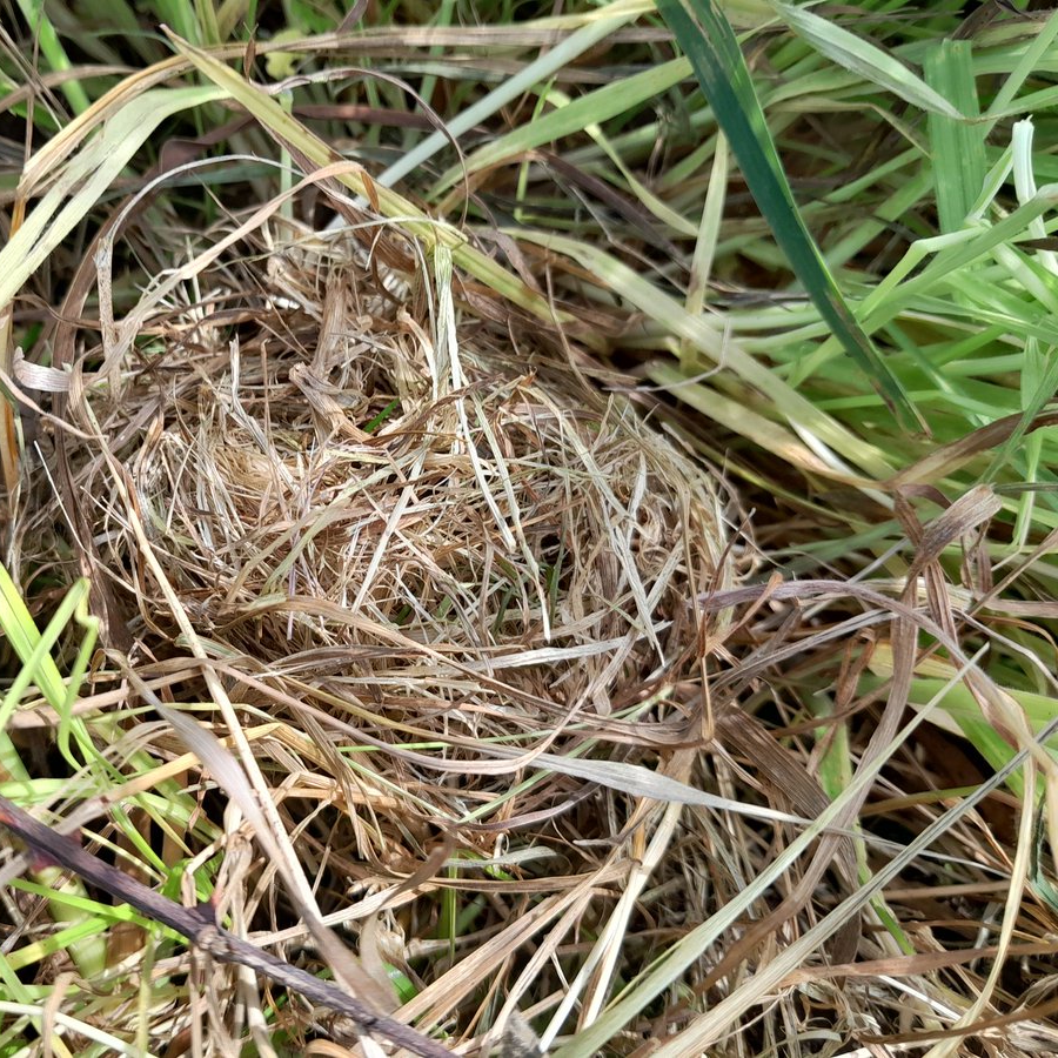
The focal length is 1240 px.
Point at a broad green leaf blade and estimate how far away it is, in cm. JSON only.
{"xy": [955, 134], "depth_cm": 24.9}
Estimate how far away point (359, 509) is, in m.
0.250
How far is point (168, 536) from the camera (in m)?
0.251
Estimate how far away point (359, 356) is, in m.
0.268
